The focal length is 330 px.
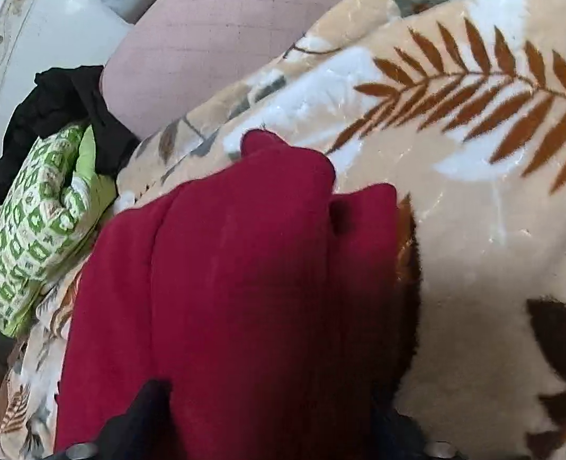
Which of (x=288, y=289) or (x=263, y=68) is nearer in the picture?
(x=288, y=289)

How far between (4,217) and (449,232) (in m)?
0.652

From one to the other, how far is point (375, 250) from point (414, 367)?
0.148ft

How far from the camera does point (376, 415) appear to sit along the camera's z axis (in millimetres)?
89

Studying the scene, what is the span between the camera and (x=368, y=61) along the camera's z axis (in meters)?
0.192

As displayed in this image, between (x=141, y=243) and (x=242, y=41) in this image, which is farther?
(x=242, y=41)

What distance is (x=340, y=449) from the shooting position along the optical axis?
0.088m

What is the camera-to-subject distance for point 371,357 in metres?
0.108

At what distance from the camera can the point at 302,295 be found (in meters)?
0.096

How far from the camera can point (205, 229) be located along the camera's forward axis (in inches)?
4.84

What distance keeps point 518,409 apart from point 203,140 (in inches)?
15.60

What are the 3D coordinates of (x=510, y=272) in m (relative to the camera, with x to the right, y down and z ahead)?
(0.080, 0.010, 0.094)

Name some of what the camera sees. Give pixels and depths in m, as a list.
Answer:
- green patterned cushion (39, 223): 0.390 m

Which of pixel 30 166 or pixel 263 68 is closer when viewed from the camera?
pixel 263 68

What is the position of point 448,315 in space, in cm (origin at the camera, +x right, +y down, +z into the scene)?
(5.9, 2.7, 10.2)

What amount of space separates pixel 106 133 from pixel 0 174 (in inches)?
11.21

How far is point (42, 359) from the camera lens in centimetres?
41.9

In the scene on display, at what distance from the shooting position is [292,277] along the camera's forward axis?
0.097 meters
